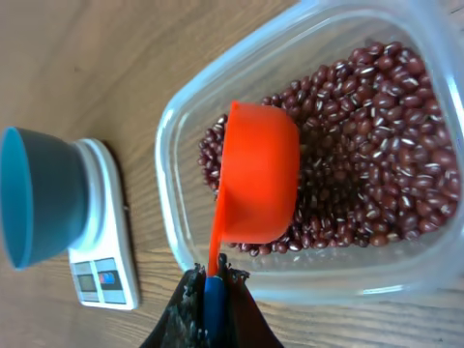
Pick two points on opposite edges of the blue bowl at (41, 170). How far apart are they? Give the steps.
Actual span ~ 14.1 cm
Opposite edges: (42, 133), (42, 260)
Apparent span = 260 - 133 = 127 px
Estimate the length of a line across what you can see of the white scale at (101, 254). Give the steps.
Actual span ~ 21.2 cm
Opposite edges: (81, 139), (108, 307)
Apparent span = sqrt((108 - 81)**2 + (307 - 139)**2) = 170 px
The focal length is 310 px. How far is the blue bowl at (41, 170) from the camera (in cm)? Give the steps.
Distance from the camera = focal length * actual span / apparent span = 310 * 14.1 / 127 = 34.4 cm
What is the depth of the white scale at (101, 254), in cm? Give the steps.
Distance from the camera = focal length * actual span / apparent span = 310 * 21.2 / 170 = 38.7 cm
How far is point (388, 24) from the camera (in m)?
0.126
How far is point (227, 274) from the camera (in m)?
0.086
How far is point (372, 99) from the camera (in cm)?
14.3
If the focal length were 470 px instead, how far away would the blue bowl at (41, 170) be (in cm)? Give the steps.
Distance from the camera = focal length * actual span / apparent span = 470 * 14.1 / 127 = 52.2 cm
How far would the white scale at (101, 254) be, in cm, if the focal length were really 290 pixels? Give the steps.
Distance from the camera = focal length * actual span / apparent span = 290 * 21.2 / 170 = 36.2 cm
